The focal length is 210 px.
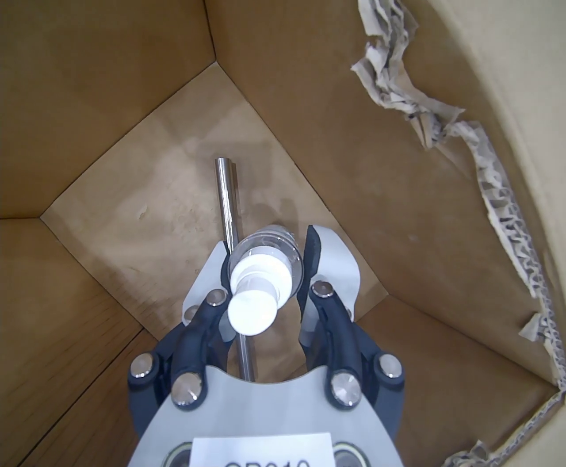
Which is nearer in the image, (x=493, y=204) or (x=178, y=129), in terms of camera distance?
(x=493, y=204)

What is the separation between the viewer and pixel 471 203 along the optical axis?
7.3 cm

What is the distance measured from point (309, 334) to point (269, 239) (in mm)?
44

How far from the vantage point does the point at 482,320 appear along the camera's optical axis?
116 millimetres

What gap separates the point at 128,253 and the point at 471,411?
0.927 ft

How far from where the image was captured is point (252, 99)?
180 millimetres

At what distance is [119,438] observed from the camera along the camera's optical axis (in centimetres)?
12.9

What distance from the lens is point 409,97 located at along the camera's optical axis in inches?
2.46

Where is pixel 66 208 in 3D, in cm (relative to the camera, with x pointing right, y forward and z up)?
(-19.1, 18.7, 2.3)

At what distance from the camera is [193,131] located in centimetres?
19.4

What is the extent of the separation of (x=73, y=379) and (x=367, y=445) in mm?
180

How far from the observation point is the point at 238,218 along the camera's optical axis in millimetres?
210

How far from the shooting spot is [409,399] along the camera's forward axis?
14.8cm

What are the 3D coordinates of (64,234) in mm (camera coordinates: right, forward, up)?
(-196, 190, 0)

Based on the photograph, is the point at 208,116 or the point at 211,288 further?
the point at 208,116

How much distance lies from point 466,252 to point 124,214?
250 mm

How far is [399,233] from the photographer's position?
132 millimetres

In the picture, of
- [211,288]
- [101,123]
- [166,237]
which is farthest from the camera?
[166,237]

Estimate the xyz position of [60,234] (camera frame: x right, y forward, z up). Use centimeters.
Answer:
(-20.0, 19.0, 0.1)

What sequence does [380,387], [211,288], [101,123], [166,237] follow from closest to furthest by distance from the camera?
[380,387], [211,288], [101,123], [166,237]

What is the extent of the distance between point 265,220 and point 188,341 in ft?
0.496

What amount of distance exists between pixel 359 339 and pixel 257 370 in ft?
0.641
